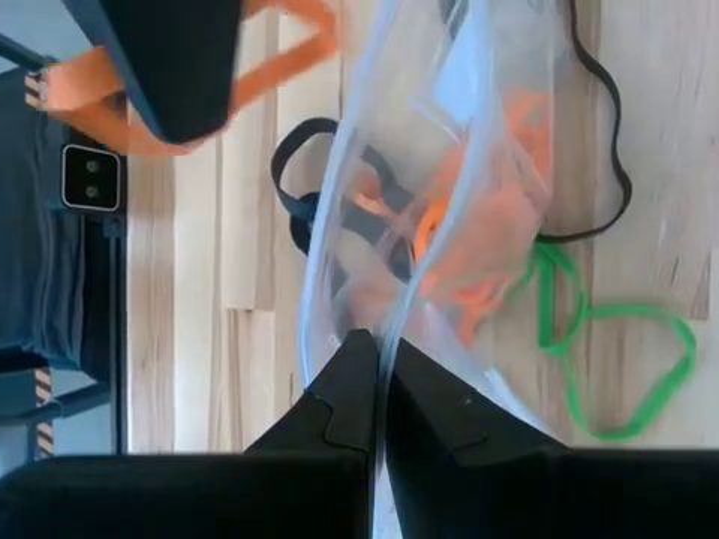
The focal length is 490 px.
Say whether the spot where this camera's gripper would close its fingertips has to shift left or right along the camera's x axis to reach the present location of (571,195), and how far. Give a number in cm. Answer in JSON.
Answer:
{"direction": "right", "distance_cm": 9.5}

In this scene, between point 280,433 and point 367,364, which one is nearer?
point 280,433

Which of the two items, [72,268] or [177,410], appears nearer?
[177,410]

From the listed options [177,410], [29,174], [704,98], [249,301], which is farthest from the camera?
[29,174]

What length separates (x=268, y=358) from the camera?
0.31m

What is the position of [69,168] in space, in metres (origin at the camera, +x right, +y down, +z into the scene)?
(-0.199, -0.069, 0.321)

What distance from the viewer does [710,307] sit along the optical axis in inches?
8.33

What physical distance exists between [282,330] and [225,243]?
7.2cm

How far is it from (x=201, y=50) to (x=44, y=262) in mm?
711

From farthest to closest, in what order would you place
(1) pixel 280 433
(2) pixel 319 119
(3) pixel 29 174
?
(3) pixel 29 174 → (2) pixel 319 119 → (1) pixel 280 433

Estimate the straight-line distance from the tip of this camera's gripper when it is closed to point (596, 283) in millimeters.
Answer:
160

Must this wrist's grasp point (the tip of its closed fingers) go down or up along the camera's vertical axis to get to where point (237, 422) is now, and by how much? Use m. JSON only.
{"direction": "down", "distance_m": 0.085}

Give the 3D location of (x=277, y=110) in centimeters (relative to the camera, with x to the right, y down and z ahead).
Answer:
(-5.2, -10.0, 30.3)

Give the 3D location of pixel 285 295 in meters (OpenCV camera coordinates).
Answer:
(-0.047, 0.016, 0.304)

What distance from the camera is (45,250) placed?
635mm

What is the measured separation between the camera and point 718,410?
211 mm

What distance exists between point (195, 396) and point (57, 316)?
44.6 cm

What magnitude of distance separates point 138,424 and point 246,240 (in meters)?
0.18

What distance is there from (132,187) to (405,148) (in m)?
0.23

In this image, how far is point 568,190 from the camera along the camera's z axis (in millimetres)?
234

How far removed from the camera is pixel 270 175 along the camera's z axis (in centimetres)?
30.7

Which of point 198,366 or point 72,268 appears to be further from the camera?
point 72,268

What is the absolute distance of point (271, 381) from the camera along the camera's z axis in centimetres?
30.9

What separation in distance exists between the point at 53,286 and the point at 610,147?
0.69 meters

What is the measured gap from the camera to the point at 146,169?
0.35 meters

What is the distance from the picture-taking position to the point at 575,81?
0.23 meters

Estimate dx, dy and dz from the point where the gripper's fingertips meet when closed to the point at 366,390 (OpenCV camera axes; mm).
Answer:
(-3, 0, -34)
